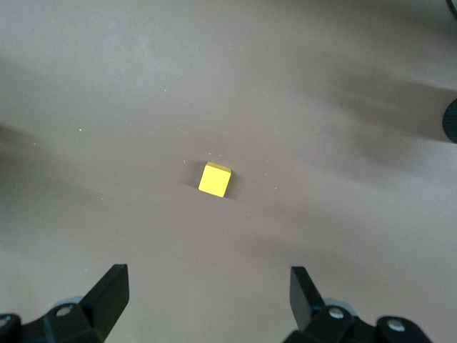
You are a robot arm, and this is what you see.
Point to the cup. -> The camera can't see the cup from here.
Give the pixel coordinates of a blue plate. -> I don't see a blue plate.
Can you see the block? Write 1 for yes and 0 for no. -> 1
